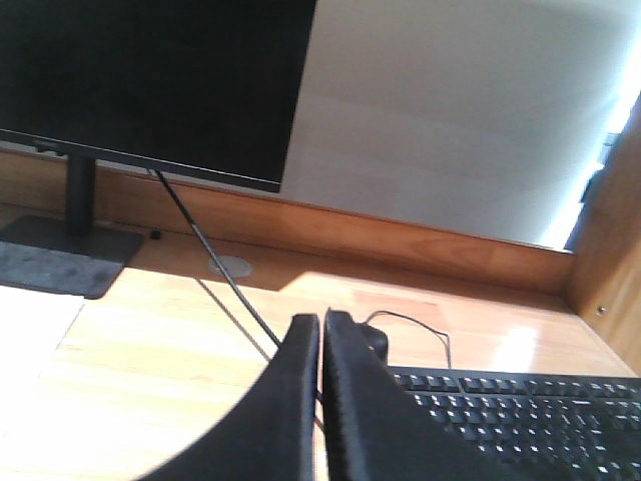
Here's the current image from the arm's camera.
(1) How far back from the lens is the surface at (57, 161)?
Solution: 74.2 cm
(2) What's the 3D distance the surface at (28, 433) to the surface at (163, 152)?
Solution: 31.5 cm
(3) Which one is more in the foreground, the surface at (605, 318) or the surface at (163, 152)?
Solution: the surface at (163, 152)
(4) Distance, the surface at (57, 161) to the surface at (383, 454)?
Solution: 79.9 cm
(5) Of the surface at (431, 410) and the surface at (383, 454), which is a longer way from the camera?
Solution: the surface at (431, 410)
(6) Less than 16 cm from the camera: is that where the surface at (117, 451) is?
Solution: no
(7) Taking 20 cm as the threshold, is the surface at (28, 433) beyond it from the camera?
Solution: yes
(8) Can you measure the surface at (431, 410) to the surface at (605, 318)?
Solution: 44.8 cm
